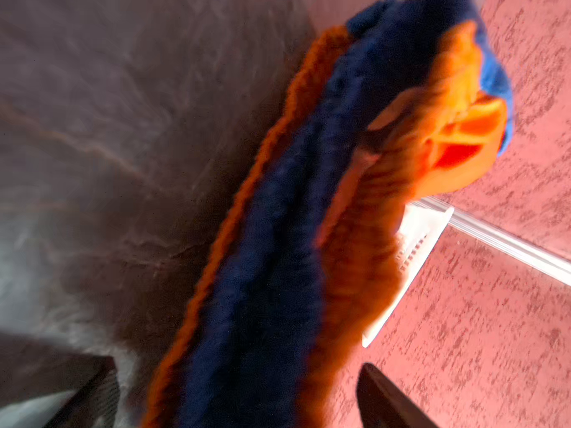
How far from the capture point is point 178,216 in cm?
8.1

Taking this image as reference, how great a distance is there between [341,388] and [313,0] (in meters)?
0.843

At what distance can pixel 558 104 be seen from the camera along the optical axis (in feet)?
1.605

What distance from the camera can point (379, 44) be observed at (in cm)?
8.6

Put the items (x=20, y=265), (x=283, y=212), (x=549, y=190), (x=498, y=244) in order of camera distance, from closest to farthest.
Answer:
(x=20, y=265) → (x=283, y=212) → (x=549, y=190) → (x=498, y=244)

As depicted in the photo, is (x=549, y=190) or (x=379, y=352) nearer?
(x=549, y=190)

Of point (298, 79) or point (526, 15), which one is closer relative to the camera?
point (298, 79)

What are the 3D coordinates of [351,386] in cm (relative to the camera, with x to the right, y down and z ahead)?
(16.2, 42.0, 76.4)

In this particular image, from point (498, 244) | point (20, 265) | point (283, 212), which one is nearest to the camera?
point (20, 265)

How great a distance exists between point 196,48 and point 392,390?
0.316 feet

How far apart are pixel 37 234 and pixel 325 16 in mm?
103

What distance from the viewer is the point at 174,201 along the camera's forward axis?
0.249ft

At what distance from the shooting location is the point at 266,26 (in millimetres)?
76

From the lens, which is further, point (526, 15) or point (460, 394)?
point (460, 394)

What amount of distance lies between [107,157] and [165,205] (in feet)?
0.075

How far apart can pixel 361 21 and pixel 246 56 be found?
0.043 m

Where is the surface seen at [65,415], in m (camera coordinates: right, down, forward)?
(-0.056, 0.048, 0.062)

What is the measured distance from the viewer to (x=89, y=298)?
64 millimetres

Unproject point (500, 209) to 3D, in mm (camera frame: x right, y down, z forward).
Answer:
(486, -9, 752)

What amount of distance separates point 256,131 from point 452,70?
5.4 centimetres

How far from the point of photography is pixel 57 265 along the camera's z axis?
5.2cm

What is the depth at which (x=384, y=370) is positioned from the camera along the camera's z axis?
0.771 meters

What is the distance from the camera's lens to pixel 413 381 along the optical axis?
756 mm
